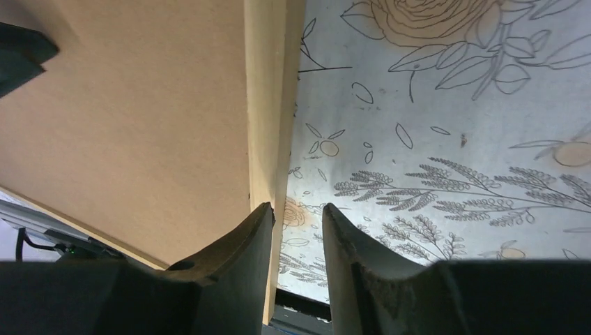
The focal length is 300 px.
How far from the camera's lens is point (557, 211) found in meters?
0.117

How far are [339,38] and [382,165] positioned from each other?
0.059 m

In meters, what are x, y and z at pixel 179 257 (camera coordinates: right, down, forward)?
(-0.119, 0.087, 0.300)

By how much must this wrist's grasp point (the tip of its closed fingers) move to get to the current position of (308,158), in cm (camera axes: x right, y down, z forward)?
(0.6, -2.4, 0.3)

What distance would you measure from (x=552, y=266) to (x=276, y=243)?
191mm

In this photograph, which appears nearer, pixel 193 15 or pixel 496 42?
pixel 496 42

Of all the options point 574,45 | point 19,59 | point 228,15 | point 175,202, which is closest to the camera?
point 574,45

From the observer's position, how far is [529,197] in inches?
4.64

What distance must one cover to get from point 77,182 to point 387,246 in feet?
0.902

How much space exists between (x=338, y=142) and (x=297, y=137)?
0.068 ft

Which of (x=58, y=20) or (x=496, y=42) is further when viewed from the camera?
(x=58, y=20)

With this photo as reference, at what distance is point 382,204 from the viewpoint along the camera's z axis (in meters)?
0.153

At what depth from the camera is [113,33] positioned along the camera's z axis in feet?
0.453

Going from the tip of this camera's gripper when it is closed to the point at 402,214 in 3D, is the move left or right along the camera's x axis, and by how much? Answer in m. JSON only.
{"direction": "right", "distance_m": 0.053}

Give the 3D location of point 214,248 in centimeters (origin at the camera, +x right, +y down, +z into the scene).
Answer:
(-2.5, 2.3, 8.9)

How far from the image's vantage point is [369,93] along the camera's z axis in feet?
0.382

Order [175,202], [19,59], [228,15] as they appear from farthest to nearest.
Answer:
[175,202] → [19,59] → [228,15]

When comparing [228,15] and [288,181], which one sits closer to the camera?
[228,15]

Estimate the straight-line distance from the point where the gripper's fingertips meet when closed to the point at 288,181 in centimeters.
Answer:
2.5

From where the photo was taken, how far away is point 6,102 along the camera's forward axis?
0.744 feet

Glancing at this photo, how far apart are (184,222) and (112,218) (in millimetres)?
114

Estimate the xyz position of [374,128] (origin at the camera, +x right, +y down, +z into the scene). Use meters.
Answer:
(0.032, -0.018, 0.126)

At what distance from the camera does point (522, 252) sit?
0.451 feet

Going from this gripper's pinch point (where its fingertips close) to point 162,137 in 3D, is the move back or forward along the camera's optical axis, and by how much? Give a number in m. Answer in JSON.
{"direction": "forward", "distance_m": 0.027}

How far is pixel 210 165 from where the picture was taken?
176 mm

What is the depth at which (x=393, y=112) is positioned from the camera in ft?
0.385

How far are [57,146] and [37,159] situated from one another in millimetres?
60
